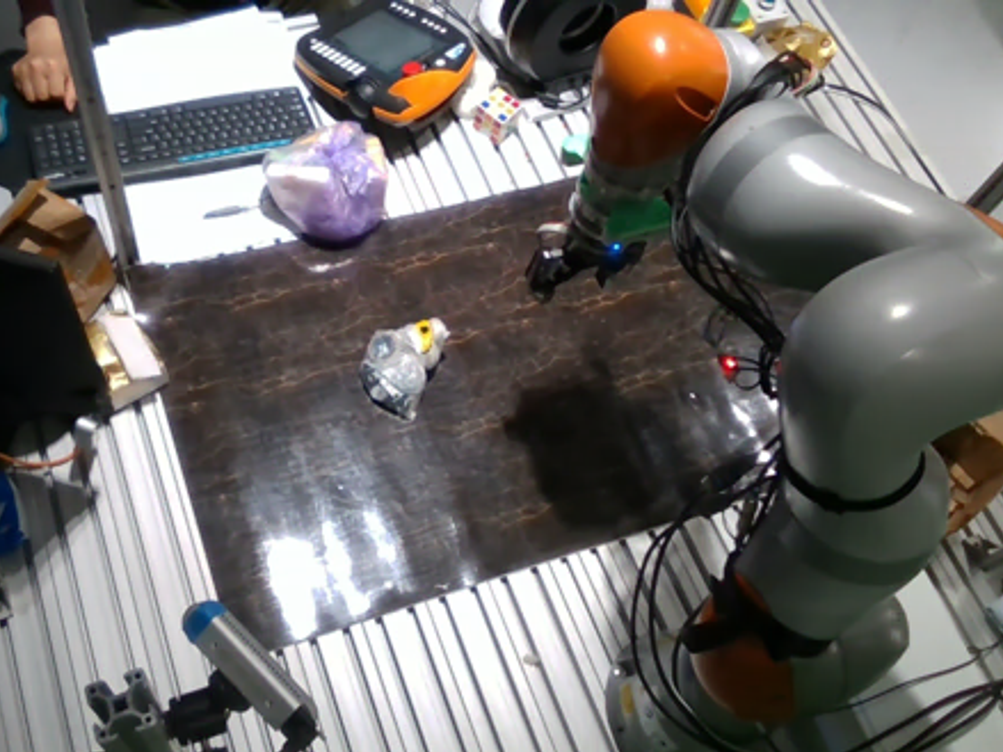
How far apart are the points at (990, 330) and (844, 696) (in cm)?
41.0
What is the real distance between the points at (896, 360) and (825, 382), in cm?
4.8
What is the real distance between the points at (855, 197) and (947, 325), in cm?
15.6
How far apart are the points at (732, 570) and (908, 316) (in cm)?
33.7
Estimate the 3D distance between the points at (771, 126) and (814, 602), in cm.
40.1
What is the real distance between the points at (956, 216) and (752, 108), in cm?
19.3
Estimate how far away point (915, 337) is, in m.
0.692
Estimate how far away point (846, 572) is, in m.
0.855
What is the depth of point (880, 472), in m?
0.756
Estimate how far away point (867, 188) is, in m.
0.806
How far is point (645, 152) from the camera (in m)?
1.017
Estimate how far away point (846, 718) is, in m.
0.977
